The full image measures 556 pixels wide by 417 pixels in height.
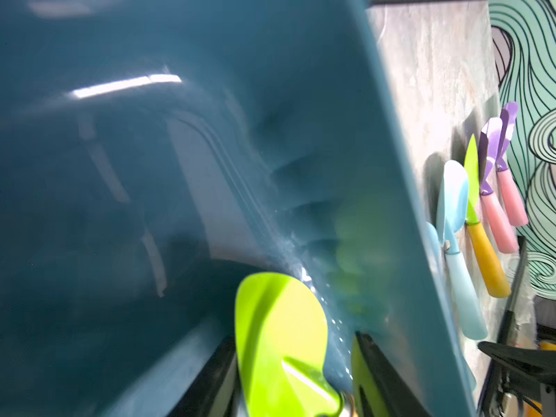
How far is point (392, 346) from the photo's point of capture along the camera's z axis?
13.7 centimetres

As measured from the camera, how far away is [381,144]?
7.6 centimetres

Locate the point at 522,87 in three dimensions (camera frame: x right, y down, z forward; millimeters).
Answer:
(473, -219, 415)

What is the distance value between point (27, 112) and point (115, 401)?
97 mm

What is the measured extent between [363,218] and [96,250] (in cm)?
10.2

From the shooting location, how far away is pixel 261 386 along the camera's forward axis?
96mm

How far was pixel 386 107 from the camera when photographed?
0.229ft

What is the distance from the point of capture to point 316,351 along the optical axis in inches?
4.98

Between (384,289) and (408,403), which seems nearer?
(408,403)

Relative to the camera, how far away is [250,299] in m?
0.10

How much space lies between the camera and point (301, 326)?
0.12 m

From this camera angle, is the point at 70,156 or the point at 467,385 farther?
the point at 467,385

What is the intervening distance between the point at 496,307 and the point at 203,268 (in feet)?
1.74

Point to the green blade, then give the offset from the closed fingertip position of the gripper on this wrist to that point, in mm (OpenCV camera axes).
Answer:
[280,324], offset (-6, 0, 15)

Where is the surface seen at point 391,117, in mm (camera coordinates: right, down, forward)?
(36, -27, 71)

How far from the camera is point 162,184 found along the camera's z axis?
3.83 inches

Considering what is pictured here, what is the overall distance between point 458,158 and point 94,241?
14.46 inches

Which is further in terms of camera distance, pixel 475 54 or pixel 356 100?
pixel 475 54
